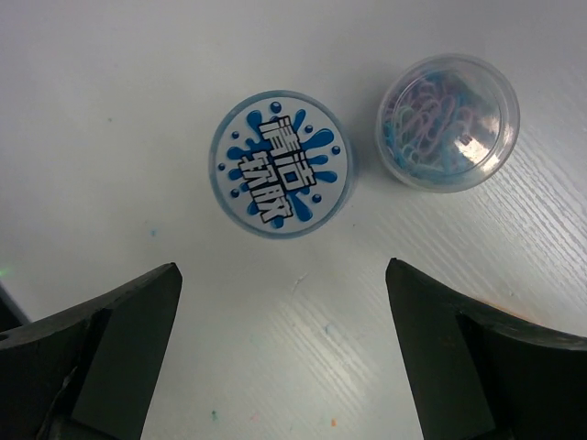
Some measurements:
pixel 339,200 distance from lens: 15.1 centimetres
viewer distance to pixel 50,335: 7.5 centimetres
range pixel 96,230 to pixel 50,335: 20.6 centimetres
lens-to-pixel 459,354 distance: 8.4 centimetres
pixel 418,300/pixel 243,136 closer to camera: pixel 418,300
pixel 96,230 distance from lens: 25.9 centimetres
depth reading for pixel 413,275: 12.2 centimetres
